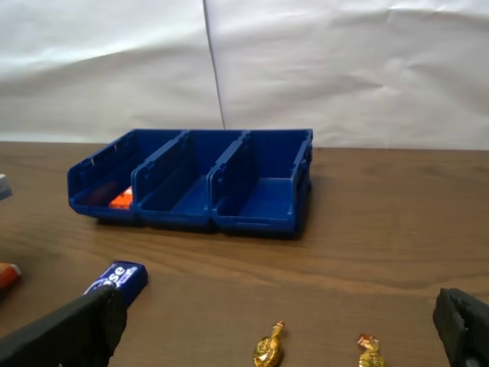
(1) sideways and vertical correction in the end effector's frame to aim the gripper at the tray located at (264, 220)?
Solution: 2.6 centimetres to the left, 13.5 centimetres down
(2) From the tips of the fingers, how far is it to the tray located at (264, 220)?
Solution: approx. 27.2 centimetres
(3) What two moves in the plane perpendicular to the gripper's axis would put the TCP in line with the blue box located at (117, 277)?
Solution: 16.4 centimetres to the left, 15.6 centimetres down
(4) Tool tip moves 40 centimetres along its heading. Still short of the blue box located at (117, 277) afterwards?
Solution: no
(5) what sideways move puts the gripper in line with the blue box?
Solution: 16.4 centimetres to the left
